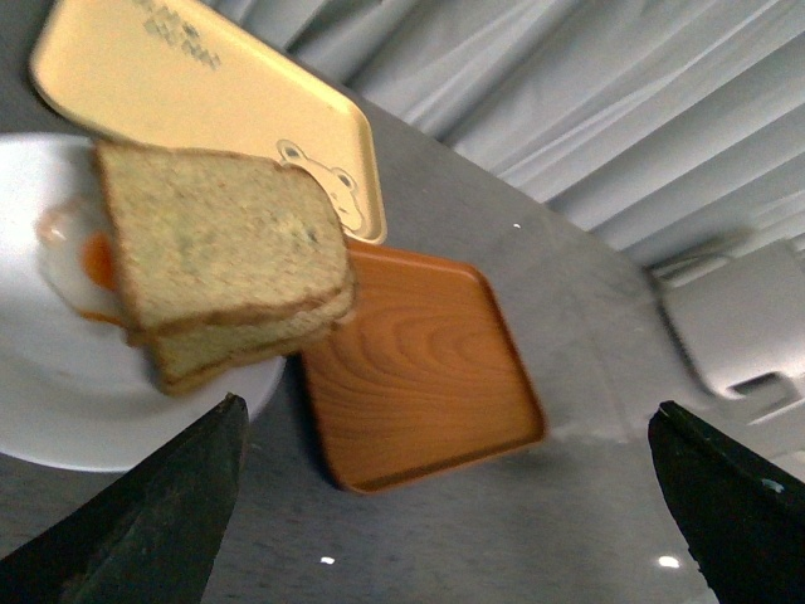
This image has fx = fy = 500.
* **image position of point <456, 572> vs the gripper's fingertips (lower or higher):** lower
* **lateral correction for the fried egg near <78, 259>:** left
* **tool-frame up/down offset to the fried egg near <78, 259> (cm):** 4.1 down
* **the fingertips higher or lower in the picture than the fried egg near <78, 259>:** lower
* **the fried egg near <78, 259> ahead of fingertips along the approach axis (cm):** 16.7
